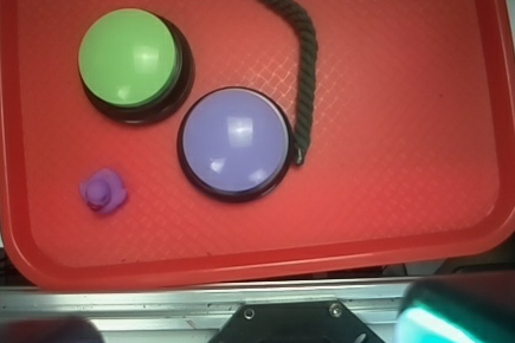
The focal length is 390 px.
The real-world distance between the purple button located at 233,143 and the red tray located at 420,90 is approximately 16.0 centimeters.
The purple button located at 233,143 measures 8.0 centimeters across.
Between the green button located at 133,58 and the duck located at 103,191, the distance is 9.7 centimeters.
